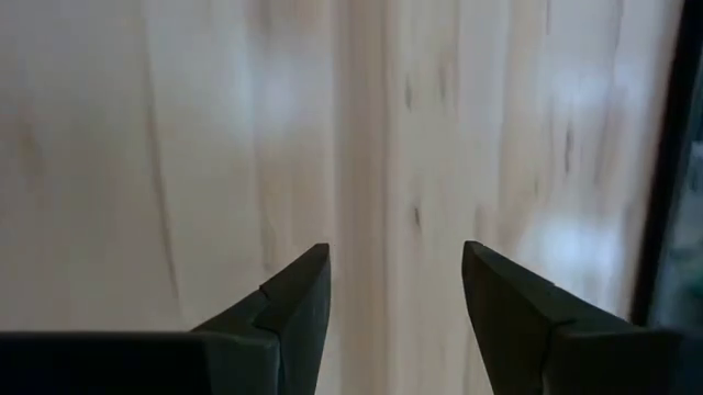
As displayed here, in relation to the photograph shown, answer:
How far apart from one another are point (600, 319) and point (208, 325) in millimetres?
70

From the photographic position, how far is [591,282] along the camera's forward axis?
344 millimetres

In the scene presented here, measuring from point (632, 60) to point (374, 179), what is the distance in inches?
10.74

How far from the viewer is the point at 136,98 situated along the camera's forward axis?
15.5cm

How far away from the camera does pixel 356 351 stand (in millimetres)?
232

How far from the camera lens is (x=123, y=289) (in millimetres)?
166

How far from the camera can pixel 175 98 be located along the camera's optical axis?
0.529ft

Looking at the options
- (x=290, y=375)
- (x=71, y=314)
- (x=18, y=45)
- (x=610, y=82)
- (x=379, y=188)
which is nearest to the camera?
(x=290, y=375)

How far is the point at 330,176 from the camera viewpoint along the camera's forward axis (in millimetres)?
202

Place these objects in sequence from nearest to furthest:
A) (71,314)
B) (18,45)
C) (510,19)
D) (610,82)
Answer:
(18,45)
(71,314)
(510,19)
(610,82)

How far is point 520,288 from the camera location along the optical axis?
0.243 feet

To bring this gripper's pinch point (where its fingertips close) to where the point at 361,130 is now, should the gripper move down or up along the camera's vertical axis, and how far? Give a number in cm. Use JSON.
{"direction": "up", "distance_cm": 5.9}

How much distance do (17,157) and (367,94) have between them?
6.32 inches

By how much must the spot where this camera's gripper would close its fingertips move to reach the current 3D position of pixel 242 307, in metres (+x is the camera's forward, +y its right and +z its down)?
(-0.041, -0.033, 0.002)

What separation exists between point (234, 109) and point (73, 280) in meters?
0.10

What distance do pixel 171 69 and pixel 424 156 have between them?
148mm

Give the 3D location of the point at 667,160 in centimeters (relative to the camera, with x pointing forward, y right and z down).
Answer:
(35.6, 31.2, -3.9)

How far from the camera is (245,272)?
0.19 meters

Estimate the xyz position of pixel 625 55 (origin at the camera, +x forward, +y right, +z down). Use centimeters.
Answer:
(30.5, 23.1, -12.5)

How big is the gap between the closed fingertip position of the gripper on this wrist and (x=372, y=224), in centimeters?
11.2

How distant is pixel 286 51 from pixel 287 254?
0.11m

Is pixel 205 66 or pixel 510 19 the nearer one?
pixel 205 66

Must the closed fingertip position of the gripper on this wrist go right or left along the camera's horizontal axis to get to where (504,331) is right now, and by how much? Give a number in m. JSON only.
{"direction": "right", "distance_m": 0.022}

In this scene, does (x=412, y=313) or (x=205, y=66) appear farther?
(x=412, y=313)

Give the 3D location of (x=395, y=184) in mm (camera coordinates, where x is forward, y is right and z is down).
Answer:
(223, 23, -9)

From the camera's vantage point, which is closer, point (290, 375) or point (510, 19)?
point (290, 375)

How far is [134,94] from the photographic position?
15.4 cm
